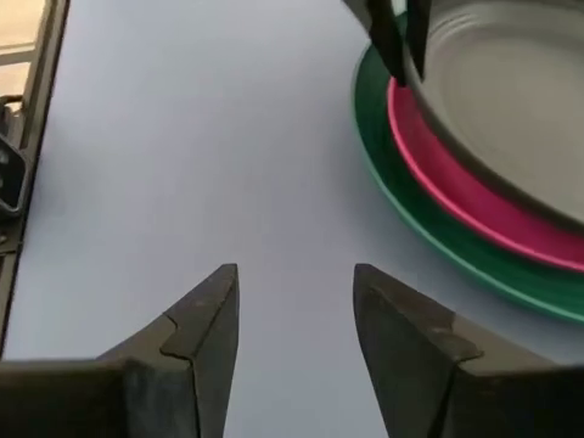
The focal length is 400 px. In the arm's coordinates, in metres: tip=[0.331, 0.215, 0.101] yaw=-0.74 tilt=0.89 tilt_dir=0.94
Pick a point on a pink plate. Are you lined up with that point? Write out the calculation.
Pink plate: at (506, 224)
Where the gripper would land, going straight down: (309, 364)
Offset right in the picture ≈ 0.101 m
Offset up in the picture ≈ 0.057 m
Picture right, in the arm's axes = (cos(yaw), sin(yaw)) = (cos(-0.74), sin(-0.74)) = (0.738, -0.674)
Picture up, in the arm's axes = (-sin(yaw), cos(yaw)) = (0.674, 0.738)
Move = offset right × picture right + offset up × picture up = 0.101 × (0.738, -0.674) + 0.057 × (0.674, 0.738) = (0.113, -0.026) m
Target = tip + move = (0.331, 0.215) + (0.113, -0.026) = (0.444, 0.189) m
Length of the move = √(0.113² + (-0.026)²) = 0.116 m
Lined up (within 0.02 m)? 0.116 ≥ 0.02, so no
